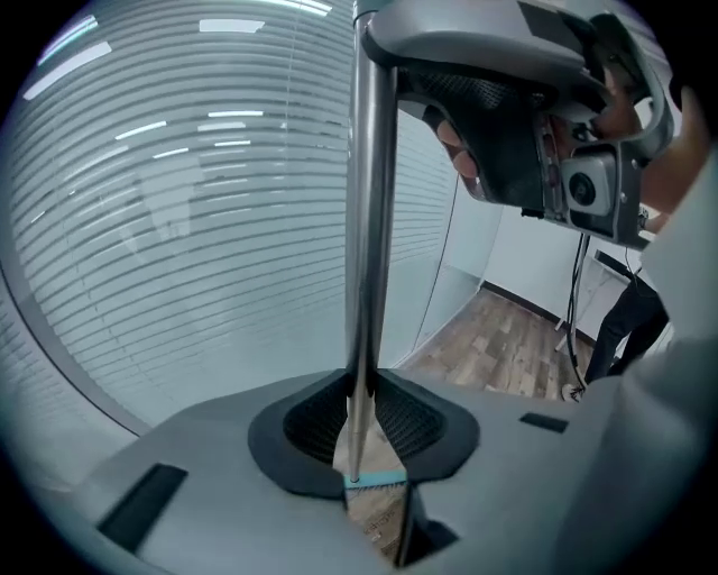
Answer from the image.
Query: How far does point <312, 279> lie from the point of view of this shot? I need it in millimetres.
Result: 344 mm
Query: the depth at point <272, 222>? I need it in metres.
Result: 0.246 m
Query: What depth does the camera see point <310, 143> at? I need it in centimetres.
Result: 21.8 cm
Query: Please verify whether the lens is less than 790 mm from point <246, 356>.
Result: yes
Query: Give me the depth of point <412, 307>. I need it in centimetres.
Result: 69.0 cm
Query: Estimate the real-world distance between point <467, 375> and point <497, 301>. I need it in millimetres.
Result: 1120 mm
